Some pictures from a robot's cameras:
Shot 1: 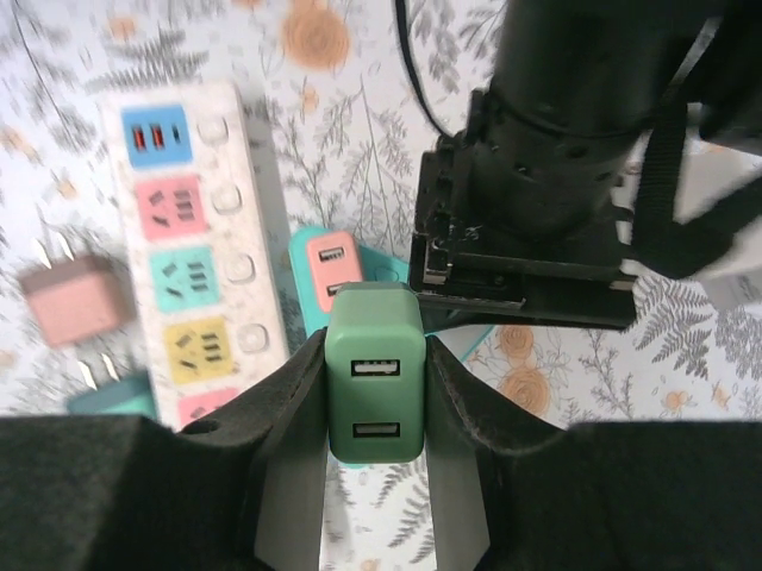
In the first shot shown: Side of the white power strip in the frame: left.
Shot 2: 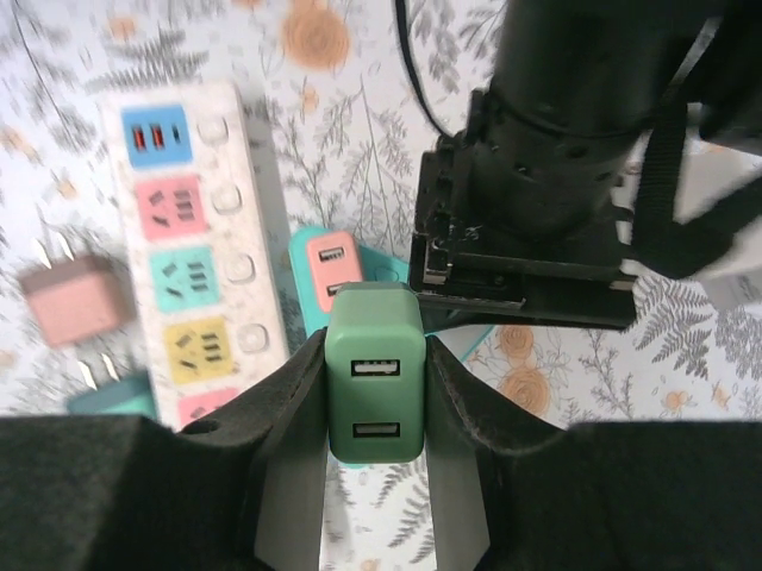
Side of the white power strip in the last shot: left.
